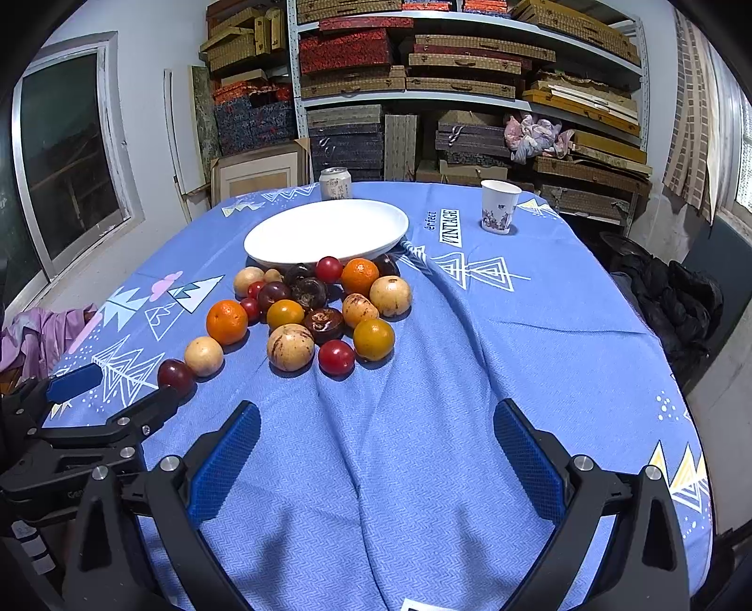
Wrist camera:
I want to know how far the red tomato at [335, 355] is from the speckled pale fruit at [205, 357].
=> Roughly 130mm.
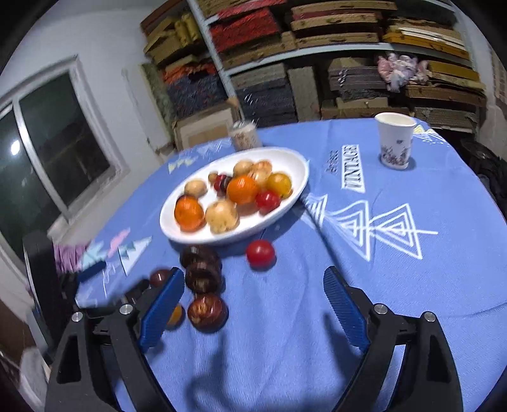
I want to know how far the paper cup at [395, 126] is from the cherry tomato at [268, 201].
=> Roughly 224mm.
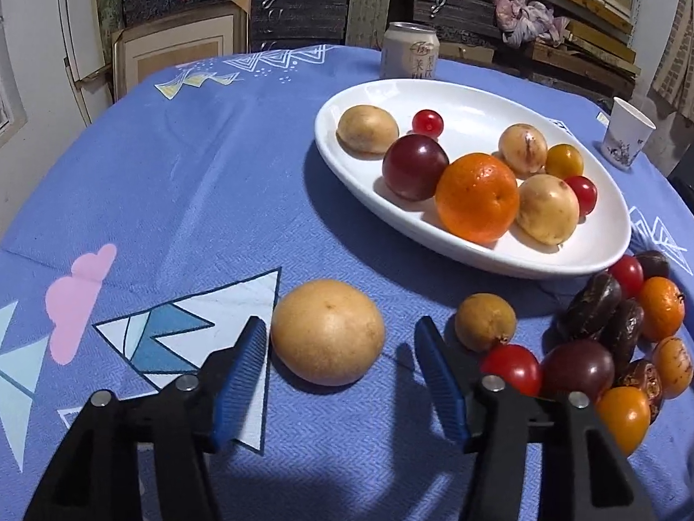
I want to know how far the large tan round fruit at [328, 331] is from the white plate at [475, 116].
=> Roughly 277mm.
